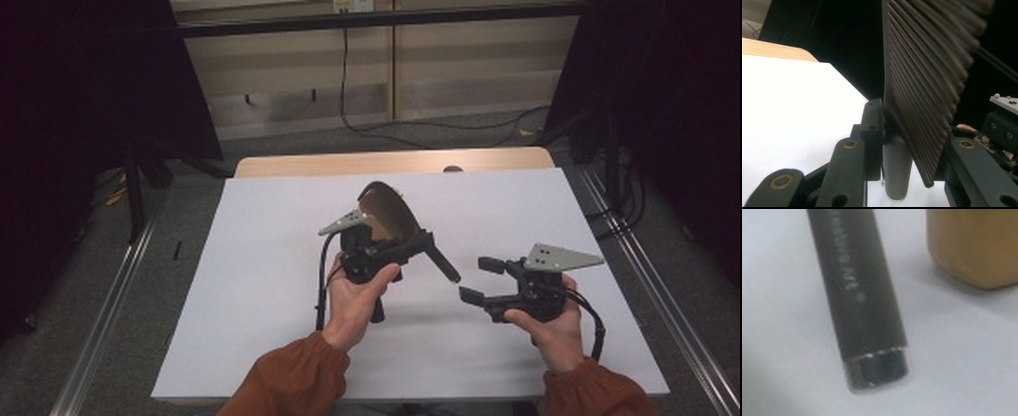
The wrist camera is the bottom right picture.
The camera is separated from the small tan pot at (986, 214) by 28.6 centimetres.
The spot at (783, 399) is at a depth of 26.2 centimetres.
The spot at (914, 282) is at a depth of 33.8 centimetres.
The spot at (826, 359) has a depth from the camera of 28.5 centimetres.
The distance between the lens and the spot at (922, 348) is 28.0 centimetres.
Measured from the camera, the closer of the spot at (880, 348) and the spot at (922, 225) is the spot at (880, 348).
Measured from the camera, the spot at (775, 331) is 31.6 centimetres away.
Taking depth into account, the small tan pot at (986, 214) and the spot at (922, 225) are 12.4 centimetres apart.
